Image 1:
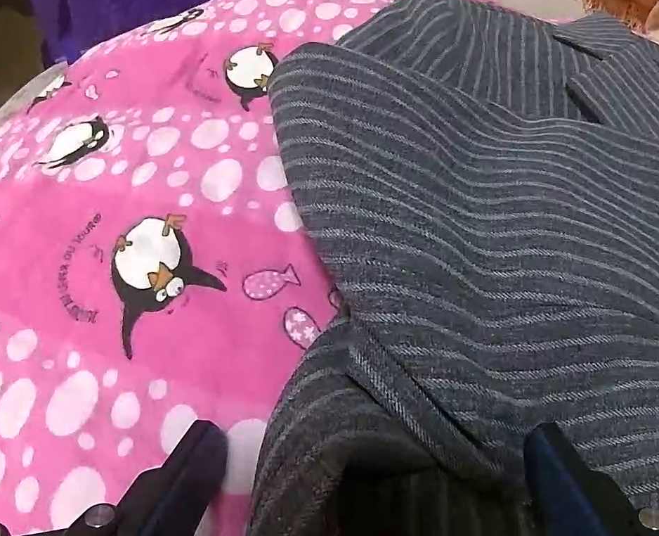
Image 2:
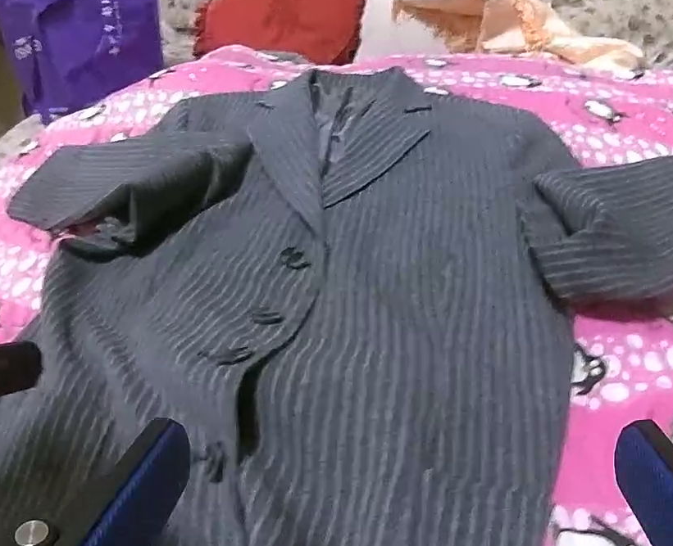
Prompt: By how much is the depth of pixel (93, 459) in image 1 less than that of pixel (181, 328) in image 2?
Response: 0.212 m

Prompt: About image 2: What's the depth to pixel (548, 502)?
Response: 0.214 m

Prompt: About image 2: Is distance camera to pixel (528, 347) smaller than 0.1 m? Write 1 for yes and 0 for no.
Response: 0

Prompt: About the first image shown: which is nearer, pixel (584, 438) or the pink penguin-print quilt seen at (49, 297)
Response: Pixel (584, 438)

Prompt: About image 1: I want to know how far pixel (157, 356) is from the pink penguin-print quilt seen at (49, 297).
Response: 0.059 m

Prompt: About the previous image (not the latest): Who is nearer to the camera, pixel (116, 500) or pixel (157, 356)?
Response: Pixel (116, 500)

